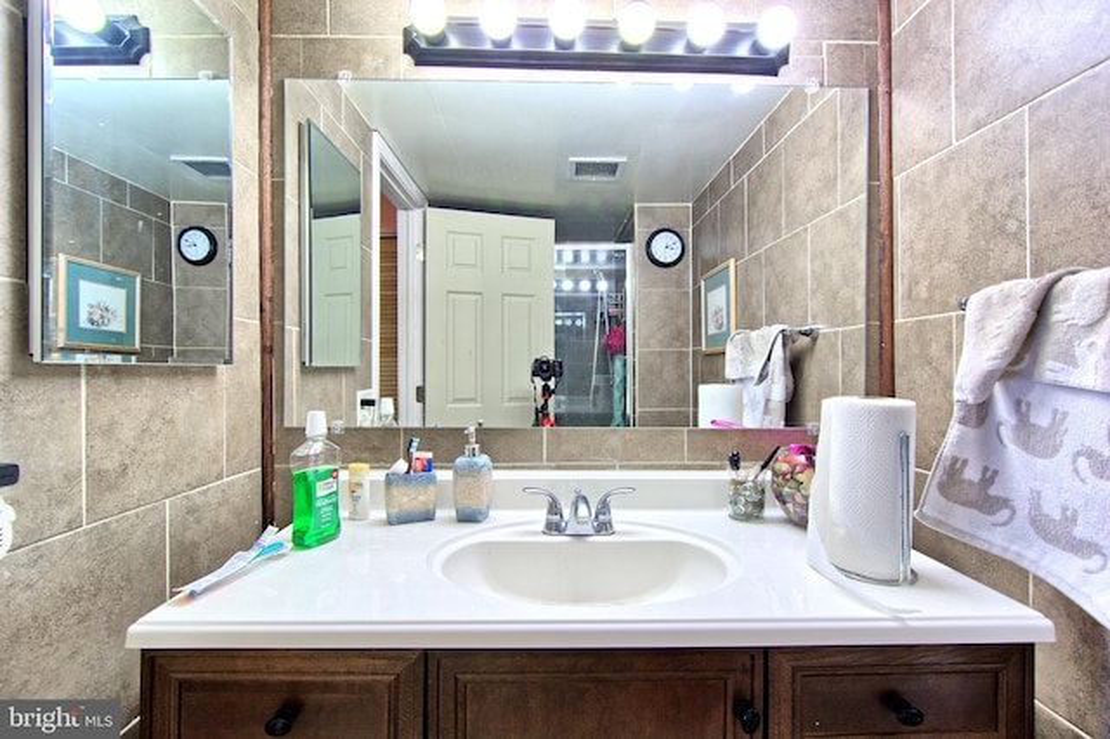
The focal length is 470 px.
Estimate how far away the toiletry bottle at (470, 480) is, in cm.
97.5
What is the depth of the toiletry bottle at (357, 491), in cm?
99.9
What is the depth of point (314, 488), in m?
0.86
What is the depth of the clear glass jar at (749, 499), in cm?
101.2
